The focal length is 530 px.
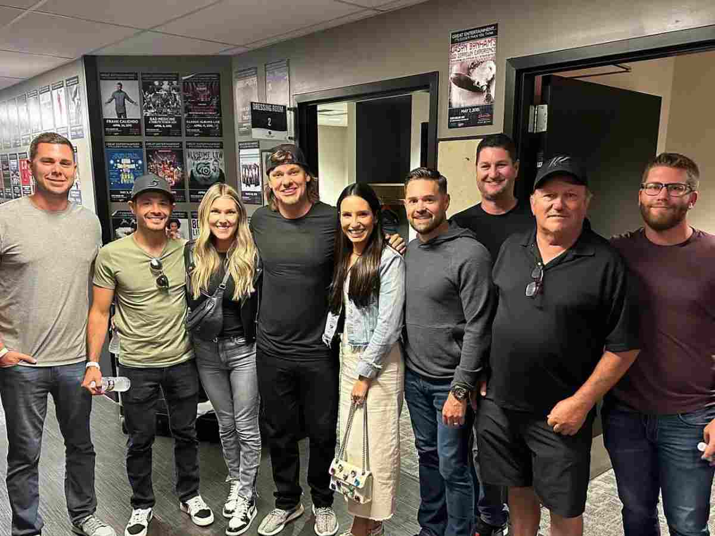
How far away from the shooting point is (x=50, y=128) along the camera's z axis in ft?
14.3

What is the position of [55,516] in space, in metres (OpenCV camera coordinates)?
(-1.34, 1.10, 2.34)

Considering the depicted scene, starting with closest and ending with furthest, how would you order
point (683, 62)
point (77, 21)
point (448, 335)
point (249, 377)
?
point (448, 335), point (249, 377), point (77, 21), point (683, 62)

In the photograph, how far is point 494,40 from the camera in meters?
2.38

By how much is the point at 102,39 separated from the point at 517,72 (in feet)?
8.42

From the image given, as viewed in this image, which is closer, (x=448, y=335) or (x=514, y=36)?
(x=448, y=335)

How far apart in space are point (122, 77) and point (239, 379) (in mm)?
2706

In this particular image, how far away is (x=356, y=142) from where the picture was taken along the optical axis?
6.32 metres

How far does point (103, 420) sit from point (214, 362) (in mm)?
1636

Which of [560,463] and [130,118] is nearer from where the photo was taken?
[560,463]

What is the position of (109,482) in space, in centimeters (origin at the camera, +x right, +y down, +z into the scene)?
(-124, 107, 263)

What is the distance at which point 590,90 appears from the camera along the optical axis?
255 cm

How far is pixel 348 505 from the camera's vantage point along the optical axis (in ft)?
6.68

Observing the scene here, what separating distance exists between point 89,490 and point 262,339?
96 centimetres

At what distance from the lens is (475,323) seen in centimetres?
173

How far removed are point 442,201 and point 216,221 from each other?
0.91 m

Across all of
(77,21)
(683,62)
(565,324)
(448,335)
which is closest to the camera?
(565,324)

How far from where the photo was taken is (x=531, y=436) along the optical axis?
163 cm

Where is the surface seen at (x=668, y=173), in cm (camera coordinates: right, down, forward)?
(90, -27, 152)

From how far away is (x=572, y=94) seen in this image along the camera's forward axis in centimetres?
246

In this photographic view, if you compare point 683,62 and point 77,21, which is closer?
point 77,21

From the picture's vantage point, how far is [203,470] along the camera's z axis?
278cm

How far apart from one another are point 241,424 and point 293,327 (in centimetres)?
53
